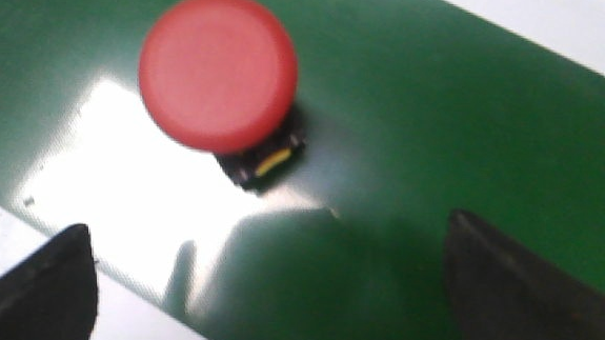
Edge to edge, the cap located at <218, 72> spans 1.5 in.
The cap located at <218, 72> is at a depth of 4.6 in.
